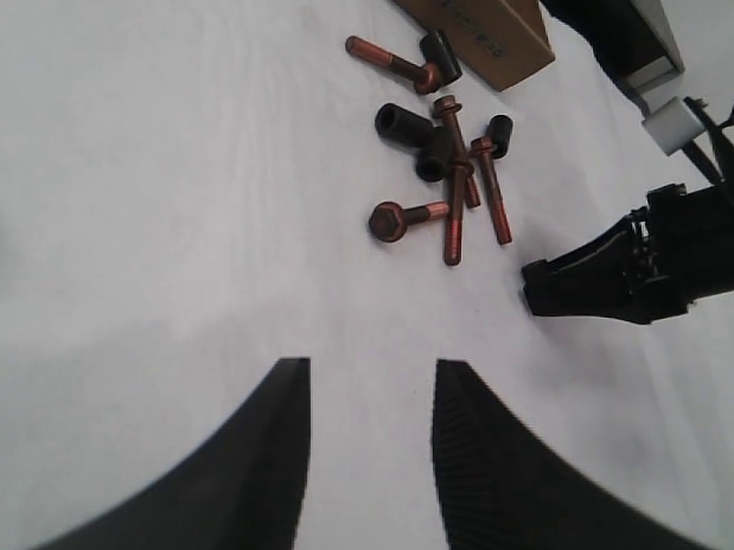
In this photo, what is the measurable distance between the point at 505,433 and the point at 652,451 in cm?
43.9

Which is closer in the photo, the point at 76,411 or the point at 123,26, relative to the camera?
the point at 76,411

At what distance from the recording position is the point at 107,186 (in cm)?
19.6

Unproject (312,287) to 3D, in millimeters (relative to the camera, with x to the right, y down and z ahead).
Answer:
(-23, 5, 251)

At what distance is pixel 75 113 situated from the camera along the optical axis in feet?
0.642

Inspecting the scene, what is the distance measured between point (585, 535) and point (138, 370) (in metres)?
0.154

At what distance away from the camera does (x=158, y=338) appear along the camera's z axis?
19.3cm

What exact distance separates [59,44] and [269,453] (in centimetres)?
18.1

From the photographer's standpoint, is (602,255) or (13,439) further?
(602,255)

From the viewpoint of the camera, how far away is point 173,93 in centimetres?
22.8

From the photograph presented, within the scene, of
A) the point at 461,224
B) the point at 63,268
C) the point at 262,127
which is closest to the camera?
the point at 63,268

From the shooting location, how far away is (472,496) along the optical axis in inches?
3.45

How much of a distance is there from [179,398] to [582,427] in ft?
0.953

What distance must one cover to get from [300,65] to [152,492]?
0.257 metres

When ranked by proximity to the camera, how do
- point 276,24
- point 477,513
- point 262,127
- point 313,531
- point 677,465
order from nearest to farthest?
point 477,513 < point 313,531 < point 262,127 < point 276,24 < point 677,465

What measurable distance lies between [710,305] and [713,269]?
524 millimetres

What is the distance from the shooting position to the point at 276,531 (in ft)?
0.286

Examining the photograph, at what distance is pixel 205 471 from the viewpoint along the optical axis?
0.254ft

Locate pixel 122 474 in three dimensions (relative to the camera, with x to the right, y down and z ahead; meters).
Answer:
(-0.070, 0.057, 0.173)

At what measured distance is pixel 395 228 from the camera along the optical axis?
0.288m

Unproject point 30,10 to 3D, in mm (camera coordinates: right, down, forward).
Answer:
(-113, -89, 195)

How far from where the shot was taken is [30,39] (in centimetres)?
19.2

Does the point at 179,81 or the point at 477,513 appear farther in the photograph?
the point at 179,81
